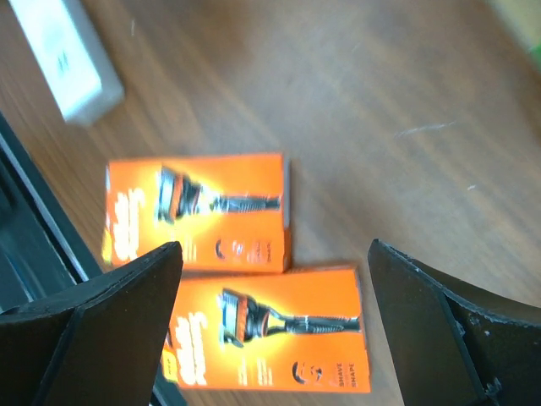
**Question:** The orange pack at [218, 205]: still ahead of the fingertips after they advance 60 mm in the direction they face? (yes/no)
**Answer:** yes

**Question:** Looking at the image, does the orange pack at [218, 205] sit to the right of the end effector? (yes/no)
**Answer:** no

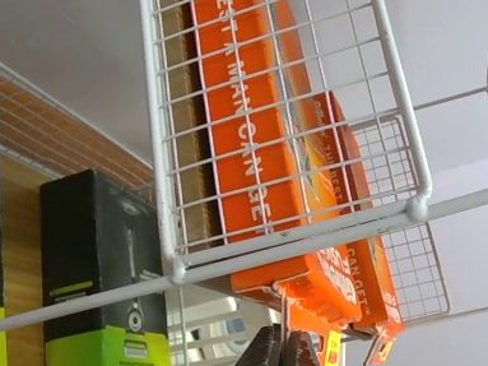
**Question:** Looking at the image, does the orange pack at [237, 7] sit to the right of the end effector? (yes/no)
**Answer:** no

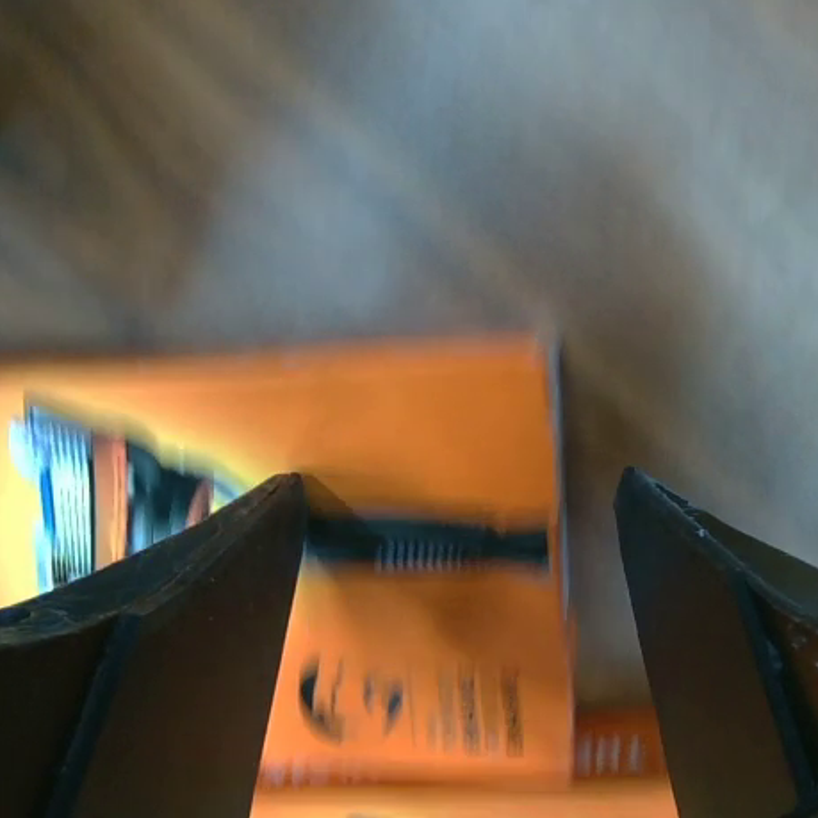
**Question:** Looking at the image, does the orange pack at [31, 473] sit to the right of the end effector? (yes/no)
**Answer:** no

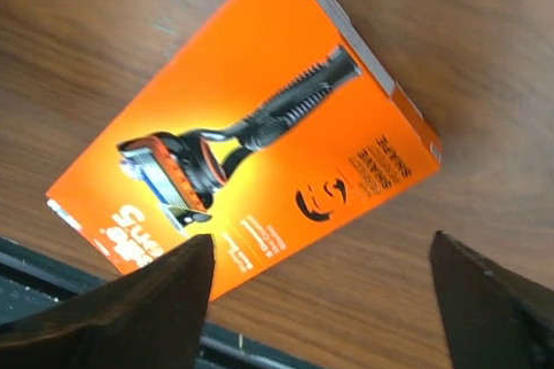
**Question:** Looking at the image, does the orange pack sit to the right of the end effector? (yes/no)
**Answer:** no

